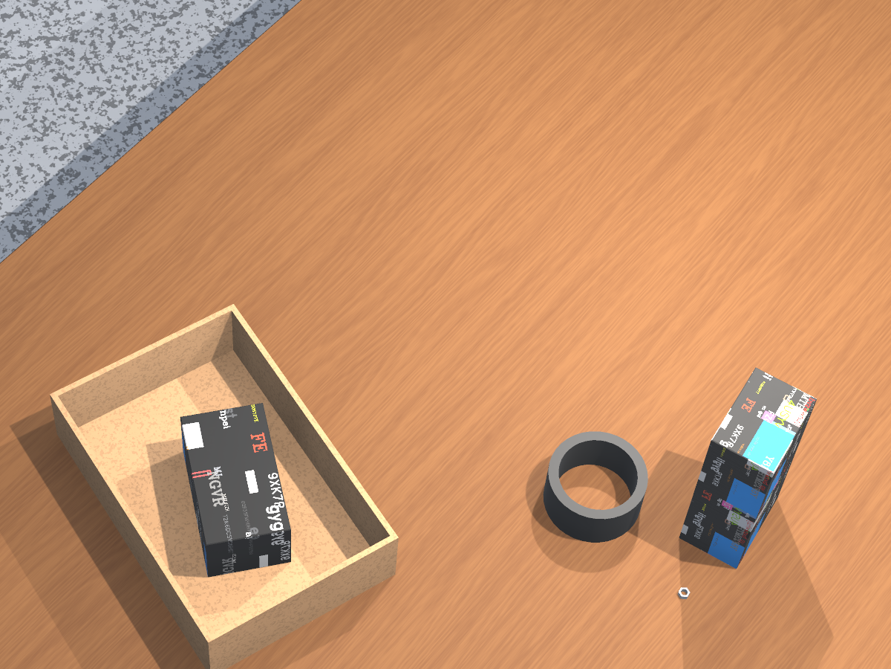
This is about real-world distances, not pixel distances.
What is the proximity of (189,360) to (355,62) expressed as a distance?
0.438 m

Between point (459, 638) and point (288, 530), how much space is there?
0.622 ft

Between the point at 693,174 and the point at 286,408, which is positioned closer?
the point at 286,408

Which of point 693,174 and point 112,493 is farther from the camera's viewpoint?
point 693,174

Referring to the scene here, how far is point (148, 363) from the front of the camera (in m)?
2.065

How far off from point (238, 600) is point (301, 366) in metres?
0.266

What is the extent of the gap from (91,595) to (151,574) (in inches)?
2.40

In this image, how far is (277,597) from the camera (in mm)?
1995

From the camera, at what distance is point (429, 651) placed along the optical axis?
1.978 metres

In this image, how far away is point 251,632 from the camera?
192.6 centimetres

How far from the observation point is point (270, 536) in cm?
196.1

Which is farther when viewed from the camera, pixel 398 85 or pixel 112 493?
pixel 398 85

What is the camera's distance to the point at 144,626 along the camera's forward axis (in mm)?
1974

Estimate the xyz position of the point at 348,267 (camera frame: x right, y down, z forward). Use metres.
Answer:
(-0.100, -0.069, 2.206)

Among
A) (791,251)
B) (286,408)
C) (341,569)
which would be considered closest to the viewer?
(341,569)

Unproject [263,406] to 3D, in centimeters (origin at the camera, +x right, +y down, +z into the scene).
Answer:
(-17.9, 7.2, 210.6)

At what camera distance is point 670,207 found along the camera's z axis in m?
2.274

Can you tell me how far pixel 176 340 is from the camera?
2.063 metres

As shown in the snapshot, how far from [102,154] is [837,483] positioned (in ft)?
5.324

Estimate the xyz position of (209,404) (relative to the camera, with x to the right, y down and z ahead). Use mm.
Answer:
(-233, 69, 2104)

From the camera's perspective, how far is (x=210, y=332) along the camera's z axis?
2089 millimetres

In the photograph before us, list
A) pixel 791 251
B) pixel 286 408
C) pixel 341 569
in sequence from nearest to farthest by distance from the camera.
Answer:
pixel 341 569, pixel 286 408, pixel 791 251

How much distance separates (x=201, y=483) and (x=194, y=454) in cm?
3.2
